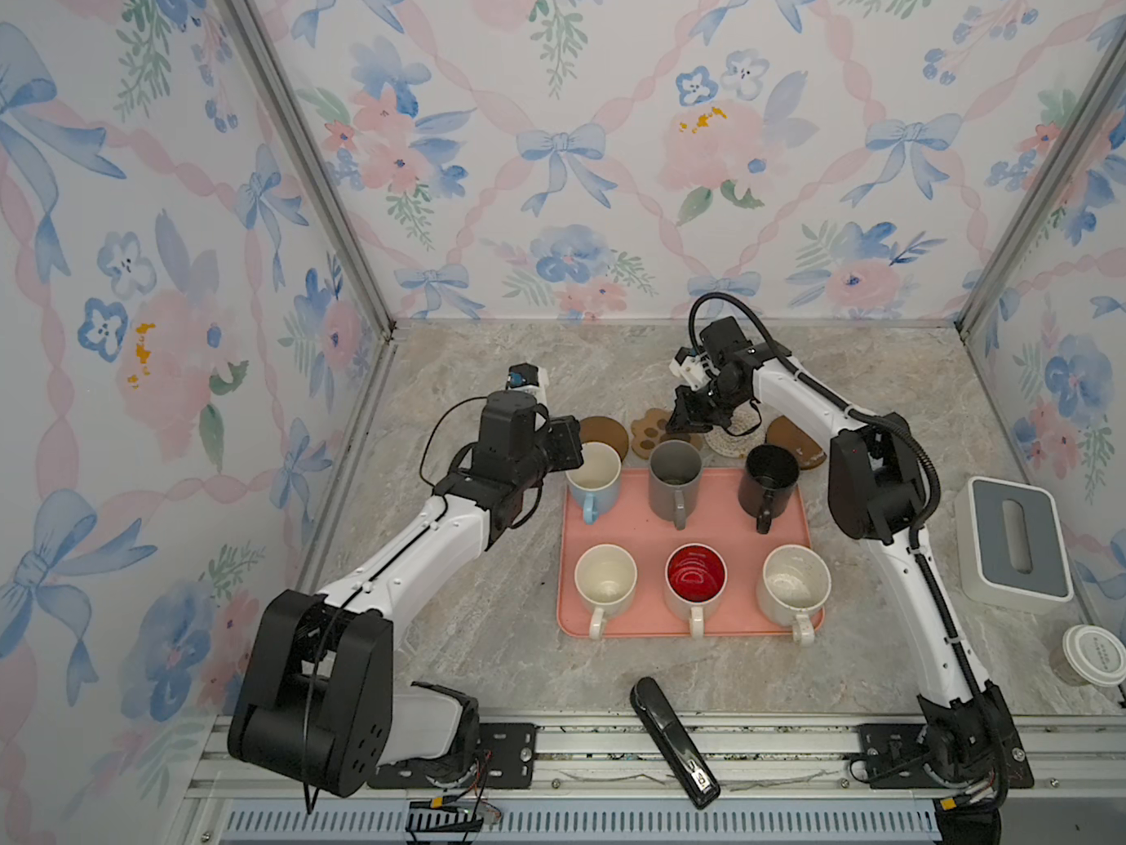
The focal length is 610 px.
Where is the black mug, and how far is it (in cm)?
(768, 483), 97.0 cm
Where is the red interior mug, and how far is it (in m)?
(697, 575), 0.885 m
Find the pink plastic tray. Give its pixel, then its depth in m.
(721, 522), 0.953 m
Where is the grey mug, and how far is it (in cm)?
(675, 469), 91.8 cm
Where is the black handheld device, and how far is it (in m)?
(675, 744), 0.723 m
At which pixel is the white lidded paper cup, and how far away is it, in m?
(1098, 655), 0.773 m
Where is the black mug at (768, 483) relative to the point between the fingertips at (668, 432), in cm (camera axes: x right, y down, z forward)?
15.4, 7.5, -9.0
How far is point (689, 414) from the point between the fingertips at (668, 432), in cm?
10.9
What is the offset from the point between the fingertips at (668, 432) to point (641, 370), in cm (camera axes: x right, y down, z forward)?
-4.7, -11.0, 9.7
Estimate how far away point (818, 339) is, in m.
1.208
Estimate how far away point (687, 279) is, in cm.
119.5
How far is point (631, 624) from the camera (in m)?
0.846
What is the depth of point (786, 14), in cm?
83.8
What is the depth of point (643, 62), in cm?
89.0
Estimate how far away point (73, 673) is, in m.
0.576
